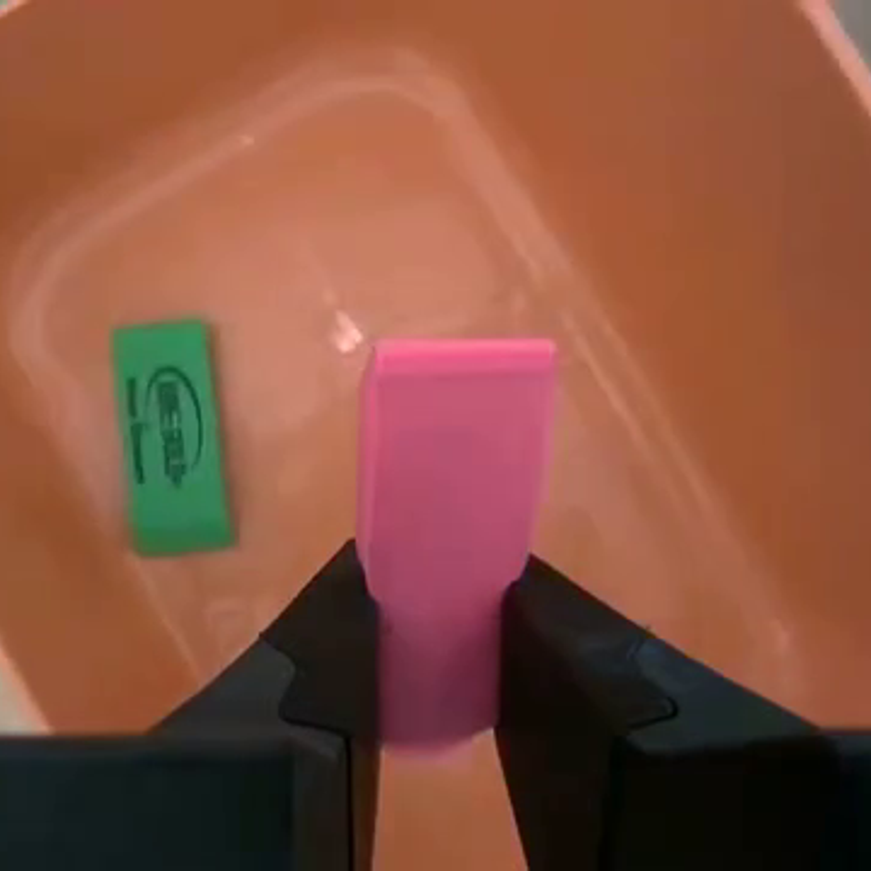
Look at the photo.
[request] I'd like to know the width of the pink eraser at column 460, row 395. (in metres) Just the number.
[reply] 0.018
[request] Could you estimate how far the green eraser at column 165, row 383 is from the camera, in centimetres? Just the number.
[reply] 16.4
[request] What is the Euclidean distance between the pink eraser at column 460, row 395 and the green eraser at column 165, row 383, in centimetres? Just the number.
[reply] 10.0
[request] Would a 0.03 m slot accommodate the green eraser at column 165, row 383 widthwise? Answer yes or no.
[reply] yes
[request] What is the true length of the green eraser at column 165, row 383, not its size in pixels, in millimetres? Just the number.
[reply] 48
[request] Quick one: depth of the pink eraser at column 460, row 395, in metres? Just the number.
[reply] 0.078
